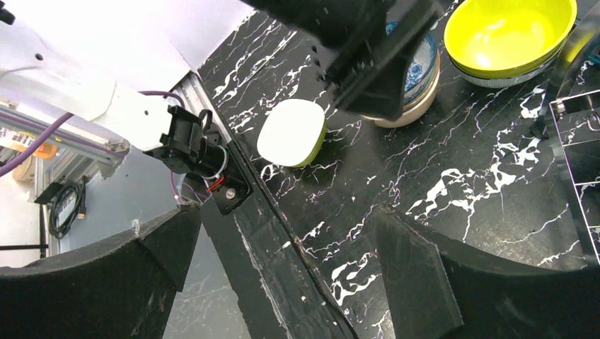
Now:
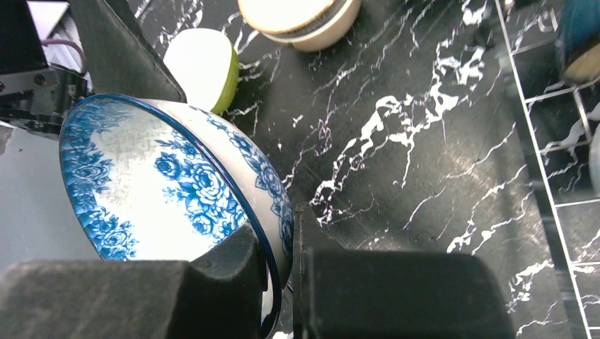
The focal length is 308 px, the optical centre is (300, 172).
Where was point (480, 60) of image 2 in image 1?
[536, 147]
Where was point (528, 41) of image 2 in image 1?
[579, 137]
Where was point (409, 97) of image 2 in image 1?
[471, 171]
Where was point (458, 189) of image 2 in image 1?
[514, 254]
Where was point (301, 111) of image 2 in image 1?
[374, 172]
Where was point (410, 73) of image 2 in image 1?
[473, 151]
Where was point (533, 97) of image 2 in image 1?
[584, 183]
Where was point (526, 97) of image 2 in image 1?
[577, 182]
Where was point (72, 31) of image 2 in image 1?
[188, 89]
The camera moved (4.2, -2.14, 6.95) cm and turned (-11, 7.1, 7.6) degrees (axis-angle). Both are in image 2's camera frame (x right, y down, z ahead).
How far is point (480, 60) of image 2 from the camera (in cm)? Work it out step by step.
Match in image 1: (536, 147)
Lens distortion: small
Corrected for the turn = (536, 147) rotated by (11, -7.1, -7.6) degrees = (480, 63)
Disparity in y = 63 - 60 = 3 px, too small to triangulate
Depth by eye ~ 27.5 cm
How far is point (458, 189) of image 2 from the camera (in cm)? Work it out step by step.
Match in image 1: (514, 254)
Lens distortion: small
Corrected for the turn = (514, 254) rotated by (11, -7.1, -7.6) degrees = (462, 166)
Disparity in y = 166 - 189 = -23 px
Pixels from centre = 166 - 172 = -6 px
Depth = (focal length * move down - pixels from centre * move ahead) / disparity = (308 * (-2.14) - (-6) * 6.95) / (-23) = (-659.12 - (-41.7)) / (-23) = -617.42 / (-23) = 26.8 cm
